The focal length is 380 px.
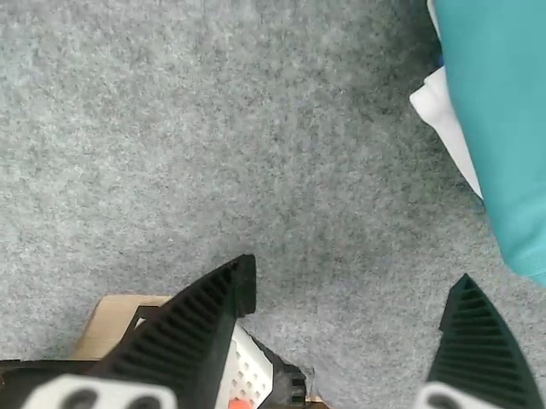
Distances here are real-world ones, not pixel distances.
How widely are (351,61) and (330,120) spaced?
0.095ft

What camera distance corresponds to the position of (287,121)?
0.195 m

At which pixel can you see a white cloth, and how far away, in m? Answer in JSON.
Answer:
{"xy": [444, 110], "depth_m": 0.152}

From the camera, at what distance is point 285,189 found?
0.212m

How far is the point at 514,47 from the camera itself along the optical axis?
13.0 cm

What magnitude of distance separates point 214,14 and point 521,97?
0.429ft

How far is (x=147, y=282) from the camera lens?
0.241 metres

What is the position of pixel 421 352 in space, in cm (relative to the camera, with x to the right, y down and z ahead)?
(9.1, 9.6, 25.2)

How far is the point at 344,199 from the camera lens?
213 mm

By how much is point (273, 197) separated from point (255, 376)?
0.402 feet

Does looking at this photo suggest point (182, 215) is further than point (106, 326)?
No

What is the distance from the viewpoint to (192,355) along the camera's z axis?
0.286 ft

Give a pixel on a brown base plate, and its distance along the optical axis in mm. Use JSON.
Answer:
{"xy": [110, 314], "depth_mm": 254}

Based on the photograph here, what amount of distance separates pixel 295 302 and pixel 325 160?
94mm

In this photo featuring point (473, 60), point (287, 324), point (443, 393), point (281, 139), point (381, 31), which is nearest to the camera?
point (443, 393)

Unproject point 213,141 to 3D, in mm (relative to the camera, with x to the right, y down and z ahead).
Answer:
(-36, -33, 201)

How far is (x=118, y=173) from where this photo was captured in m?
0.210

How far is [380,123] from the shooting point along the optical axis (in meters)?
0.195

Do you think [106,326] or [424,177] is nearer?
[424,177]

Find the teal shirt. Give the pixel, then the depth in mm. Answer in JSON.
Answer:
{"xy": [496, 103], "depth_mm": 137}
